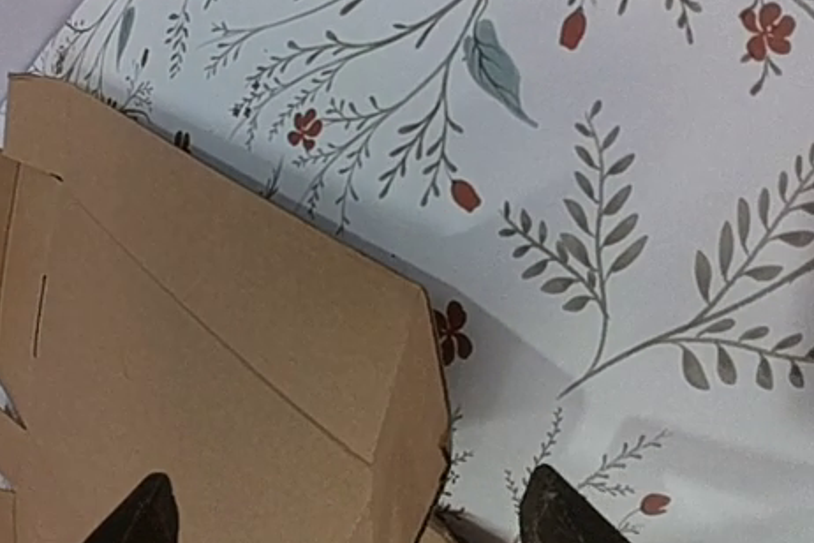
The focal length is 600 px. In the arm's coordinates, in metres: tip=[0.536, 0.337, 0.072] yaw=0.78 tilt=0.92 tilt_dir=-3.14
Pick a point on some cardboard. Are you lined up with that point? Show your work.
Cardboard: pixel (168, 327)
Going straight down, the gripper lands at: (511, 431)
Error right in the picture ≈ -0.151 m
Error up in the picture ≈ 0.021 m
Picture right, in the arm's axes = (cos(yaw), sin(yaw)) = (cos(0.78), sin(0.78)) = (0.711, 0.703)
Picture up, in the arm's axes = (-sin(yaw), cos(yaw)) = (-0.703, 0.711)
Move = error right × picture right + error up × picture up = -0.151 × (0.711, 0.703) + 0.021 × (-0.703, 0.711) = (-0.122, -0.091) m
Goal = tip + move = (0.536, 0.337) + (-0.122, -0.091) = (0.414, 0.246) m
Distance to move = √((-0.122)² + (-0.091)²) = 0.152 m
Lined up (within 0.02 m)? 0.152 ≥ 0.02, so no
